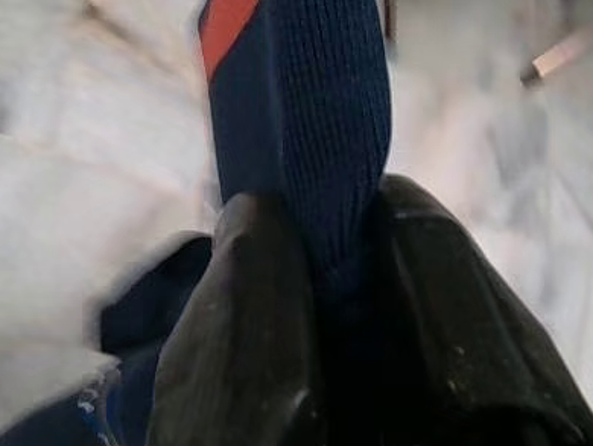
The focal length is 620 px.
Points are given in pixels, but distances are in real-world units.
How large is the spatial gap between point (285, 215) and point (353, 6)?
29 mm

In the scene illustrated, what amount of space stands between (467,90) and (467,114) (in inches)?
1.89

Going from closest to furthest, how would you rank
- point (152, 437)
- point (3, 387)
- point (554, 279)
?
point (152, 437), point (3, 387), point (554, 279)

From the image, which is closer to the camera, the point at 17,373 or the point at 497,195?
the point at 17,373

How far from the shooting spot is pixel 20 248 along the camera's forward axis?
81.4 cm

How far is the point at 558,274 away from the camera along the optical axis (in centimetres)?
98.2

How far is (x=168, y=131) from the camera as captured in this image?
922 millimetres

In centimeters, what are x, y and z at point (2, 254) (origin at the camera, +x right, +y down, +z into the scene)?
(-39.0, 4.2, 80.3)

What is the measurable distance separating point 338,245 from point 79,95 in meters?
0.92

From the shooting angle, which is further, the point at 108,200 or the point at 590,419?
the point at 108,200

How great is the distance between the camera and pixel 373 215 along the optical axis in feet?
0.26

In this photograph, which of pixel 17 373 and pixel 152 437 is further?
pixel 17 373

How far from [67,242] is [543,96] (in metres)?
0.84

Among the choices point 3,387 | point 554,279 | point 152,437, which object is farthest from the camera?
point 554,279

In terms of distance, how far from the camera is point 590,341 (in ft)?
3.12

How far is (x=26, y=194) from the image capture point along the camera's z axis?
33.19 inches

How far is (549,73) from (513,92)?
0.233 feet

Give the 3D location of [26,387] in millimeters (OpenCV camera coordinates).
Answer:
(-335, 204, 750)

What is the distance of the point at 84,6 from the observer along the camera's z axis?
3.147ft

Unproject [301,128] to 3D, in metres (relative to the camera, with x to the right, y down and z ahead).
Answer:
(0.001, -0.012, 0.080)

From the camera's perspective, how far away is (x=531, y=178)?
1032 millimetres

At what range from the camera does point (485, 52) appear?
1100 mm
